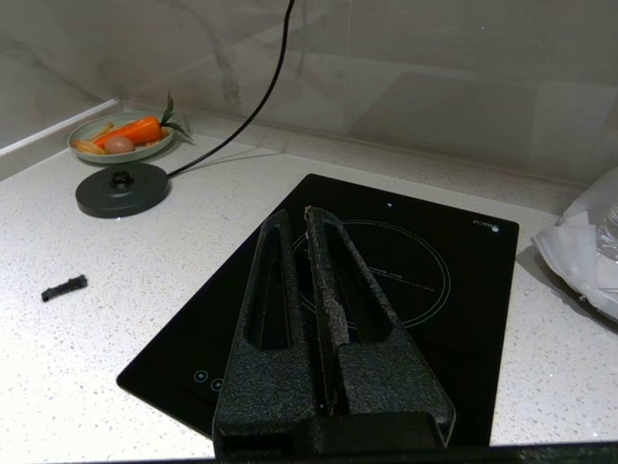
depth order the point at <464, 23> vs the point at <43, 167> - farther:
point at <43, 167>
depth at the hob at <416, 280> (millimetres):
471
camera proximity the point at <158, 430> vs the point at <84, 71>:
point at <158, 430>
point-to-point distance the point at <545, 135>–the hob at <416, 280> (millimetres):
264
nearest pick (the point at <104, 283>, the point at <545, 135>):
point at <104, 283>
